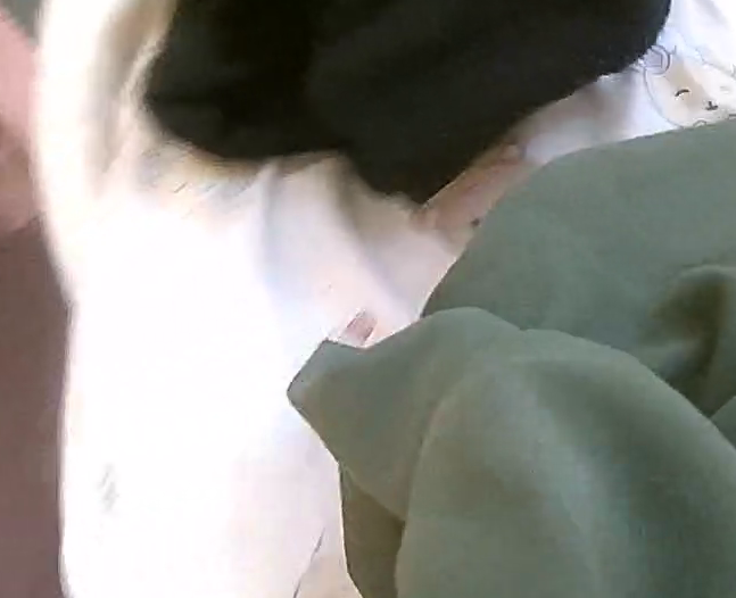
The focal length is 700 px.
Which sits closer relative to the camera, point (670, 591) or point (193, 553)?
point (670, 591)

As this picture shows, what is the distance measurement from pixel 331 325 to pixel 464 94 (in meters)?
0.098

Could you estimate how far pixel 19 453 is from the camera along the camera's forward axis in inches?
14.16

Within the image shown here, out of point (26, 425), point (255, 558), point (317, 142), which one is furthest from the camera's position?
point (26, 425)

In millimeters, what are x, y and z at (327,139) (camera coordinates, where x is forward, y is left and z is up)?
(282, 19, 65)

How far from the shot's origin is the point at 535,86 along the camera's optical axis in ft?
0.833

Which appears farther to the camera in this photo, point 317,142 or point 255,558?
point 317,142

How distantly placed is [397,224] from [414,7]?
0.272 feet

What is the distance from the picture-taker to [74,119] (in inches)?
12.82

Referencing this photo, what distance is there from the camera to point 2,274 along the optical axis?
0.430 m

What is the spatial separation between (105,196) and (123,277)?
2.40 inches

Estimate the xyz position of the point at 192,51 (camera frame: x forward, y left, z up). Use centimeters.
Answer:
(28.5, 8.0, 10.7)

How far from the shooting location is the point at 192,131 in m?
0.293

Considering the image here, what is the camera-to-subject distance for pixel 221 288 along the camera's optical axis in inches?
10.53

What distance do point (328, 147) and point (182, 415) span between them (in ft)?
0.388

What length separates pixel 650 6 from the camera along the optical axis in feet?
0.772

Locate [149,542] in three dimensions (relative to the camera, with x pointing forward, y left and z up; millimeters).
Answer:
(241, 85, -83)

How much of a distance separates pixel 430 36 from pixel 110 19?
0.171 metres

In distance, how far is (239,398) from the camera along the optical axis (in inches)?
9.77

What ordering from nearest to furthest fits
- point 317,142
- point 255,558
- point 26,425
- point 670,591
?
point 670,591 < point 255,558 < point 317,142 < point 26,425

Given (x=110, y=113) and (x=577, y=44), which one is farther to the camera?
(x=110, y=113)

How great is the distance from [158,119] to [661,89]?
0.217 m

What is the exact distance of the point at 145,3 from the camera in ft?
1.024
